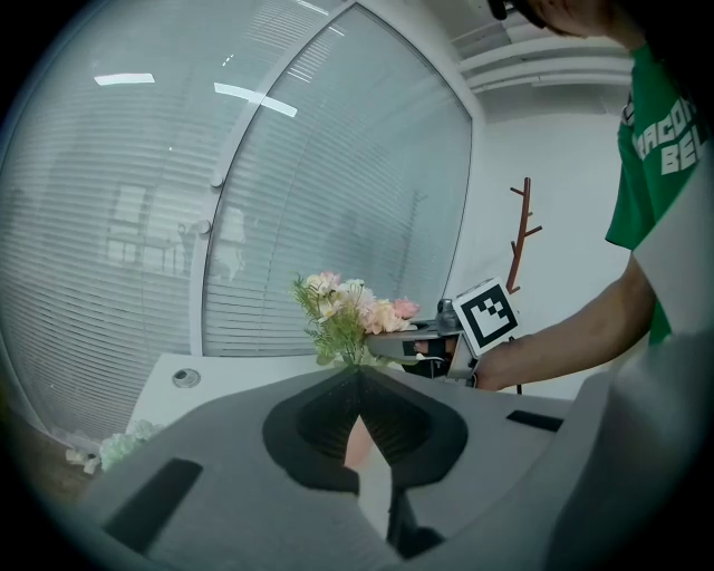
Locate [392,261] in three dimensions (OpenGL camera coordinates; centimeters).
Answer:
(13.8, 8.5, -65.8)

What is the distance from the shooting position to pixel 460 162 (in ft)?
2.643

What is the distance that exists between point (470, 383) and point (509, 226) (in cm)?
104.6

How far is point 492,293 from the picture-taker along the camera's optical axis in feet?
0.491

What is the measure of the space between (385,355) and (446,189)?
931 mm

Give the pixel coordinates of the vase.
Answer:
[358, 443]

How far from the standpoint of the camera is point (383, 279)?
0.652 m

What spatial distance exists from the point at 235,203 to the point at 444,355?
19.89 inches

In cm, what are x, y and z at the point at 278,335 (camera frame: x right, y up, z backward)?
(-23.6, -15.7, -46.4)

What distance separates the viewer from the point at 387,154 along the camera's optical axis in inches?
20.92

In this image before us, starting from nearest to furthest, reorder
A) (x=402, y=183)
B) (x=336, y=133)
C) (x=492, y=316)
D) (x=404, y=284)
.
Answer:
(x=492, y=316) < (x=336, y=133) < (x=402, y=183) < (x=404, y=284)

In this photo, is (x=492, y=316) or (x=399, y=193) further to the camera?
(x=399, y=193)

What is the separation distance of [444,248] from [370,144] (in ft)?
2.108

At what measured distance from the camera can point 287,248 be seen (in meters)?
0.431

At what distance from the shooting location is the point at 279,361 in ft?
1.449

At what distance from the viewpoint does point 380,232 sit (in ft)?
1.950

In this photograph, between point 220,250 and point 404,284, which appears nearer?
point 220,250

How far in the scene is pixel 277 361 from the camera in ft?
1.433
